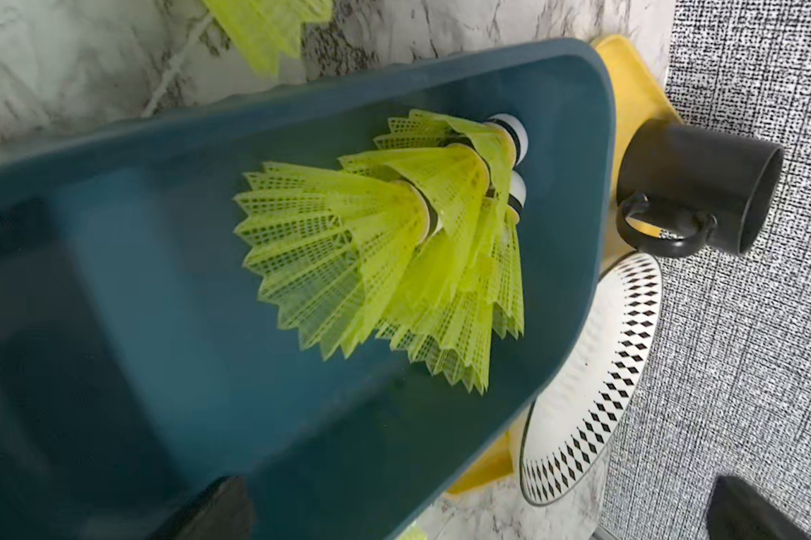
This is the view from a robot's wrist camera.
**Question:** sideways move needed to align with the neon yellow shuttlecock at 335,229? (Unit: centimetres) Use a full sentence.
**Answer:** To be in line with the neon yellow shuttlecock at 335,229, the fingertips should slide 4.3 cm to the left.

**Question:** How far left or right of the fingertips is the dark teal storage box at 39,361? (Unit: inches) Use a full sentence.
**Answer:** The TCP must translate sideways to align with the dark teal storage box at 39,361, by 4.8 in to the left.

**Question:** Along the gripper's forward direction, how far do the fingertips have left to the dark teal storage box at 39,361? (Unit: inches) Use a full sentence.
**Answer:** The forward offset of the dark teal storage box at 39,361 from the gripper's fingertips along the gripper's axis is 1.7 in.

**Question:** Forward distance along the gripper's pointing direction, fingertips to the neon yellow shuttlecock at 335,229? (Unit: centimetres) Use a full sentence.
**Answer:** The fingertips would come level with the neon yellow shuttlecock at 335,229 after a forward move of 7.5 cm.

